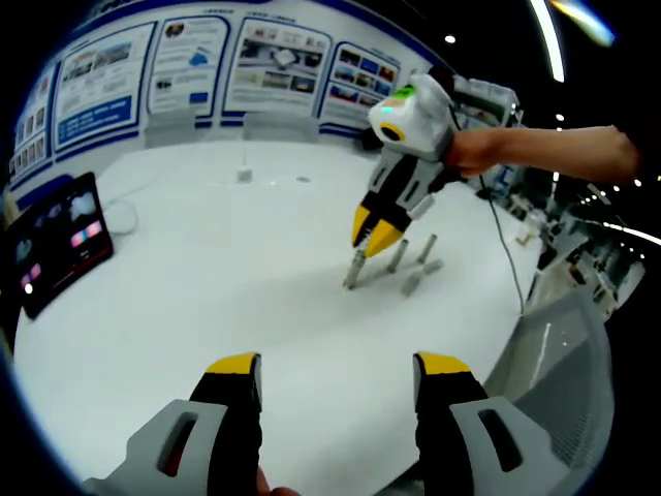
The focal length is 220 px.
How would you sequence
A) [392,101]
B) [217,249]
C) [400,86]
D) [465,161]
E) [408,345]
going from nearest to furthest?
[392,101] → [465,161] → [408,345] → [217,249] → [400,86]

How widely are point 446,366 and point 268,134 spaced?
116.0 centimetres

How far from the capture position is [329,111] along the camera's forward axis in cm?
205.7

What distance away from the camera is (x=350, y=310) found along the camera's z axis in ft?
0.84

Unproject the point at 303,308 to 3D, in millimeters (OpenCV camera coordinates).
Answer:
(-35, 63, 242)

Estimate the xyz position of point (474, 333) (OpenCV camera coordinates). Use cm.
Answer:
(20.9, 11.9, 26.2)

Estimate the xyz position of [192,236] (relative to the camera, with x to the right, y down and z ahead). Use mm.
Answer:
(-219, -26, 289)

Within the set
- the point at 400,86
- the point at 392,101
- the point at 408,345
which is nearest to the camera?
the point at 392,101

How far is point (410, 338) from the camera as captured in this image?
9.39 inches

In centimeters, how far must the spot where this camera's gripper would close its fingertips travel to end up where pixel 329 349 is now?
10.0

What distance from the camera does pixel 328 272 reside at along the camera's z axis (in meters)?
0.30

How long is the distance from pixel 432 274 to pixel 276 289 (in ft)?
0.86

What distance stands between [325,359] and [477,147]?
0.910ft

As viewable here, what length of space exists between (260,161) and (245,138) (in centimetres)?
42.3

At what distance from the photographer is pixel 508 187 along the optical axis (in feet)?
10.18

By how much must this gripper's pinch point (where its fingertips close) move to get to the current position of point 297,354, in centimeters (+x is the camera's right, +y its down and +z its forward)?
(-3.8, 4.0, 7.8)

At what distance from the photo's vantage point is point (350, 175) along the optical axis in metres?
0.73

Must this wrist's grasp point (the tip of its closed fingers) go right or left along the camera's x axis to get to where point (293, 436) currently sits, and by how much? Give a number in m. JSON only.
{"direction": "left", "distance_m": 0.036}

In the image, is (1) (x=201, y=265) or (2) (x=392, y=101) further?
(1) (x=201, y=265)

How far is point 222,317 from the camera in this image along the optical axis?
203mm

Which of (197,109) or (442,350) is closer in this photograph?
(442,350)

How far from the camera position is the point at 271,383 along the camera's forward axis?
16.4 cm

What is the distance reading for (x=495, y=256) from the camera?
1.671 ft

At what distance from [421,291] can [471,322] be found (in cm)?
9.8

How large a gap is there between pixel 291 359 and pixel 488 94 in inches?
111.61

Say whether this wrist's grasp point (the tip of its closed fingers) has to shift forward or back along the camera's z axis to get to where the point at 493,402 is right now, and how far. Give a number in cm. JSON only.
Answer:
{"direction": "back", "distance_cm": 6.7}

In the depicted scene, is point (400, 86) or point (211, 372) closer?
point (211, 372)
